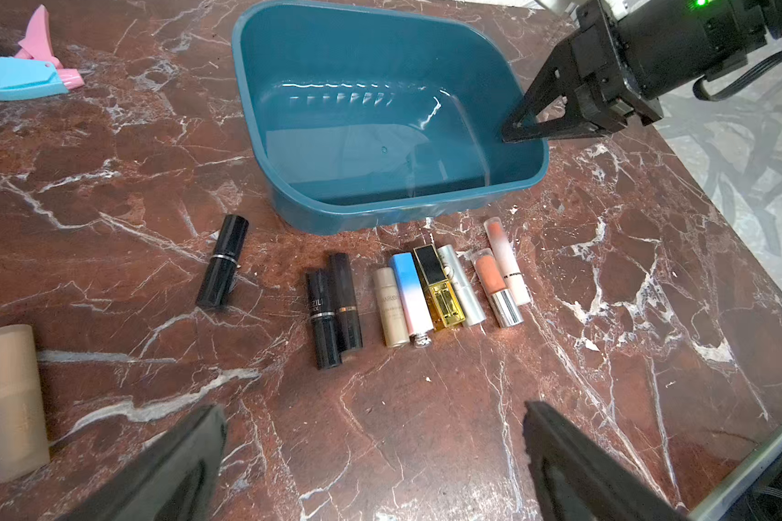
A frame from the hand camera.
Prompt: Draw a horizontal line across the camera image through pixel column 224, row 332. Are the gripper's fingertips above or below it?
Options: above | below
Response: below

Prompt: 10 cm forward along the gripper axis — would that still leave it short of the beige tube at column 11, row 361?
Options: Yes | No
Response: No

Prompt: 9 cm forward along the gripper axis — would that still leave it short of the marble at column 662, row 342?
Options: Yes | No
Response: Yes

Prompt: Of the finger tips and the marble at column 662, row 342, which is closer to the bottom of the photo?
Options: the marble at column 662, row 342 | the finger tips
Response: the finger tips

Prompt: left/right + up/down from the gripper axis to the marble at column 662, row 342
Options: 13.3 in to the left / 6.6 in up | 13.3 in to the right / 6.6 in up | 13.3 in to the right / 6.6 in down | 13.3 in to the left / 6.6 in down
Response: 13.3 in to the right / 6.6 in down

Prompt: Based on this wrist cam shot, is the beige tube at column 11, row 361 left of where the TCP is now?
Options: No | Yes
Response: Yes

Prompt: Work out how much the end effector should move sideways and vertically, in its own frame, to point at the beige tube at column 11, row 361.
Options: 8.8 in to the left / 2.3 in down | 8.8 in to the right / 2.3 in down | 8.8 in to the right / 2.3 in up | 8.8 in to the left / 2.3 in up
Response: 8.8 in to the left / 2.3 in down

